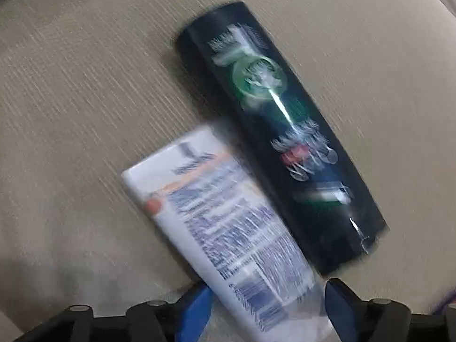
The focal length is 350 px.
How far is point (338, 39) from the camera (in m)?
0.177
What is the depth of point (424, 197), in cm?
20.2
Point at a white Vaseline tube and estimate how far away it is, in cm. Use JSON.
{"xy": [200, 194], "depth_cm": 13.5}
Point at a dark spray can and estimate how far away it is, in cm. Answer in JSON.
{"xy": [299, 160], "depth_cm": 13.8}
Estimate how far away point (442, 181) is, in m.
0.212
